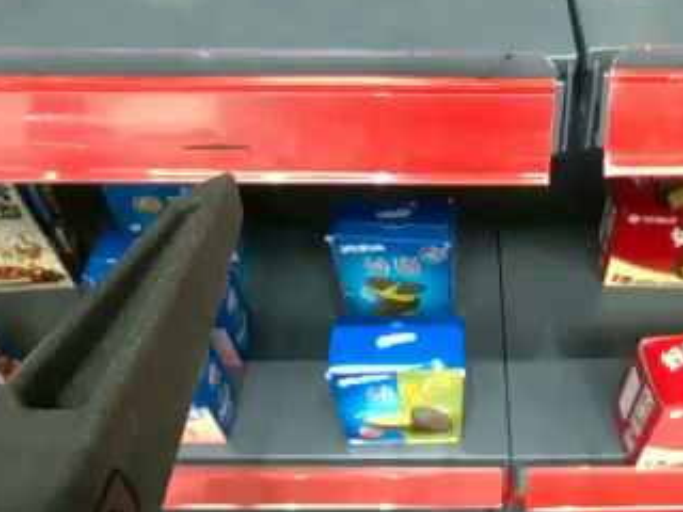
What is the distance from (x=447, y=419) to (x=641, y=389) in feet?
0.509

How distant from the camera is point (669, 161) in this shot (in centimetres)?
25.2

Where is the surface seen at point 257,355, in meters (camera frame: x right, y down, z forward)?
(-0.074, 0.091, 0.670)

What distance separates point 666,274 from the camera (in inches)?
25.39

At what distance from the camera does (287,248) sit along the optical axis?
73.3 centimetres

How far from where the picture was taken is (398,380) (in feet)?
1.678

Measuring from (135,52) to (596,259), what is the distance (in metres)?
0.539

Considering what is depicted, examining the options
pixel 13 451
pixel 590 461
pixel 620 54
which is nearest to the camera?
pixel 13 451

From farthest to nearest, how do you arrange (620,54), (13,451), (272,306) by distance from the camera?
(272,306) → (620,54) → (13,451)

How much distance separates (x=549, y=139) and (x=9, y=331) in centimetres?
60.5

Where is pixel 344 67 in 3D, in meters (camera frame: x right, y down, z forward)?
(0.002, -0.071, 0.261)

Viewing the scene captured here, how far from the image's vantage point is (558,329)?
65.0cm

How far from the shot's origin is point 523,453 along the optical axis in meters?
0.592

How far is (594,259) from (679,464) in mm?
218

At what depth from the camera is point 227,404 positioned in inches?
24.40

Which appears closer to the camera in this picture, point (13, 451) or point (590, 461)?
point (13, 451)

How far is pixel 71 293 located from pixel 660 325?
57.0 cm

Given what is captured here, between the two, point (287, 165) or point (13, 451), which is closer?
point (13, 451)

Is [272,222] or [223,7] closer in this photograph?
[223,7]

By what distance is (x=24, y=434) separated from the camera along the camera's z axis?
3.12 inches

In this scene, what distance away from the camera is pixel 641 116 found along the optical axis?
0.246m

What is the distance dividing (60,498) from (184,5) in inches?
9.97

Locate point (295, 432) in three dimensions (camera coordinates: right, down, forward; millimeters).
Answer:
(-36, 151, 622)
